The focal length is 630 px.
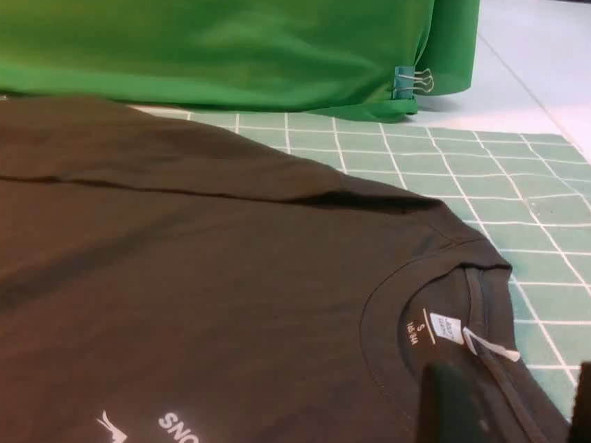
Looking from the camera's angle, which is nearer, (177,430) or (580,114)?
(177,430)

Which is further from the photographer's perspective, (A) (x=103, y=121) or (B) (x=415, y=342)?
(A) (x=103, y=121)

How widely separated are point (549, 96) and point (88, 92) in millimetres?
541

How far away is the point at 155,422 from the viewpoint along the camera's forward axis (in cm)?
31.0

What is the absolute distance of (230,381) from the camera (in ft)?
1.10

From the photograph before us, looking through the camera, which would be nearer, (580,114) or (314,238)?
(314,238)

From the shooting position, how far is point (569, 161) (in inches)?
23.30

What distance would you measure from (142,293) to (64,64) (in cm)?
35.7

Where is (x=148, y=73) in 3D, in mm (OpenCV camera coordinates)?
(-151, -153, 658)

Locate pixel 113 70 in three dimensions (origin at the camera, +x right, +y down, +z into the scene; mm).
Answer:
(-187, -155, 655)

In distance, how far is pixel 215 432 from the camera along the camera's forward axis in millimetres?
308

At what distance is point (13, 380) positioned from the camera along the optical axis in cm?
32.7

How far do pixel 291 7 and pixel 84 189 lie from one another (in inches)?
11.08

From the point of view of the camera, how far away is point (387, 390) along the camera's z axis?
339mm

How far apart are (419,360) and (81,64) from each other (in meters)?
0.47

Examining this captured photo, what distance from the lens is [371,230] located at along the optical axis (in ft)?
1.54

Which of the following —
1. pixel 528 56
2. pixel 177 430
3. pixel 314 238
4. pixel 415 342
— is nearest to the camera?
pixel 177 430

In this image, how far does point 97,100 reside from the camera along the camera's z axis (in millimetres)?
631

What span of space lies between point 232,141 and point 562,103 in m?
0.44

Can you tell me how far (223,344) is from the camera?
0.36m

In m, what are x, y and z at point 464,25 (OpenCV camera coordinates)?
(0.177, -0.205, 0.667)

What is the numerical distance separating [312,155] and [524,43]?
0.58 metres

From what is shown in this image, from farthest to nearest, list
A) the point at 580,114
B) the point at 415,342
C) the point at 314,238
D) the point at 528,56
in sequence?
the point at 528,56
the point at 580,114
the point at 314,238
the point at 415,342
